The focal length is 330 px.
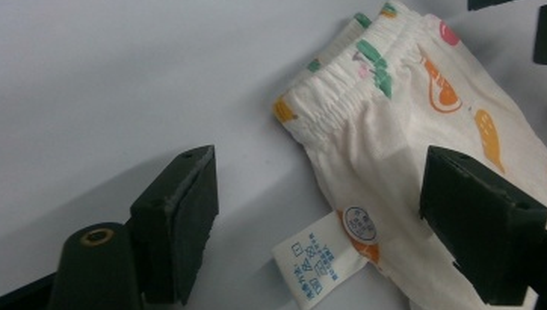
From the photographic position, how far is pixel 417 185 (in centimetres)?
10.2

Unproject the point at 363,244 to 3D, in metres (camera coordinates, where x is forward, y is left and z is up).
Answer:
(0.106, -0.030, -0.029)

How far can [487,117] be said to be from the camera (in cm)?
16.7

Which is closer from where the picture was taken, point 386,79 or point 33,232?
point 33,232

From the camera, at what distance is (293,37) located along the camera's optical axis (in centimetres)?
15.4

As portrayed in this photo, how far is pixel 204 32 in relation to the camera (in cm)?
13.6

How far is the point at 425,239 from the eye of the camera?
3.94 inches

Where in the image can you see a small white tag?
(318,259)

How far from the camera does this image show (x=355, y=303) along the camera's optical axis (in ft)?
0.36

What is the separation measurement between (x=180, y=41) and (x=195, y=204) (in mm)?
80

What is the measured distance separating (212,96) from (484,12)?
0.24 metres

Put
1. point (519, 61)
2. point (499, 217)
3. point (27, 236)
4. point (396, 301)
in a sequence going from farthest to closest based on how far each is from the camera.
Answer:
point (519, 61) > point (396, 301) > point (27, 236) > point (499, 217)

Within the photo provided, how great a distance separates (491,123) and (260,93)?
5.01 inches

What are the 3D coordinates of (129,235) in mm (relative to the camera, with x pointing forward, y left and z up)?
(65, 28, -15)

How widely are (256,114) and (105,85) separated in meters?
0.05

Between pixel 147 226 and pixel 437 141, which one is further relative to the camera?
pixel 437 141

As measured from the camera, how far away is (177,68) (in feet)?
0.41

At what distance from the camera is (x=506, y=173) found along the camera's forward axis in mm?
166
